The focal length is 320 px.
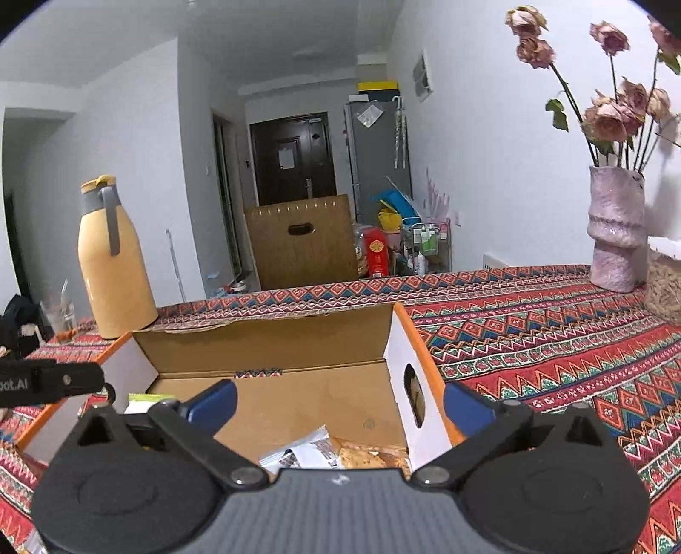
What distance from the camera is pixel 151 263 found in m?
2.618

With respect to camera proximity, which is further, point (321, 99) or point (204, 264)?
point (321, 99)

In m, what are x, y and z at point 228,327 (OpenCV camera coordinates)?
(-0.125, 0.023, 0.334)

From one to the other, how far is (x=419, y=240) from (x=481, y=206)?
0.565 meters

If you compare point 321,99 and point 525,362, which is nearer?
point 525,362

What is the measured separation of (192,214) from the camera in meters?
2.534

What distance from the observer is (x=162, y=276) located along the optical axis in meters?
2.670

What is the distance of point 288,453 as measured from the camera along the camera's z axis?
206 millimetres

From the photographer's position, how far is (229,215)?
3487 millimetres

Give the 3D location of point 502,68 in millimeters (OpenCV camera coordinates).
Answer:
(627, -930, 849)

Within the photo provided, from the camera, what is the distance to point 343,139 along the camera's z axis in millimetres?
4291

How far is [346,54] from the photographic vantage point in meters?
3.058

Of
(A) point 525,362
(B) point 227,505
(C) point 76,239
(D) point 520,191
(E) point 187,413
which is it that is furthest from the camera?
(C) point 76,239

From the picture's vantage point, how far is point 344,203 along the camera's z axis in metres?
1.161

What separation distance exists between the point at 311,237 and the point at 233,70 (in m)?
3.707

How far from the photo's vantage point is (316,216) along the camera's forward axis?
1.146m

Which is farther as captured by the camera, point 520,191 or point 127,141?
point 127,141

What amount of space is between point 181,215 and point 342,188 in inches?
107.42

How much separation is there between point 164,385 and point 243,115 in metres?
4.865

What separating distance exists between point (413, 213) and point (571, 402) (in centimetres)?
250.4

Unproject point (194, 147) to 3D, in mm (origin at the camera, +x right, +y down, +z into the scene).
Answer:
(-1409, -1532, 2520)

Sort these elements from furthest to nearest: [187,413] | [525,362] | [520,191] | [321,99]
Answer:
[321,99]
[520,191]
[525,362]
[187,413]

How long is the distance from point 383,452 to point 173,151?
9.647 feet
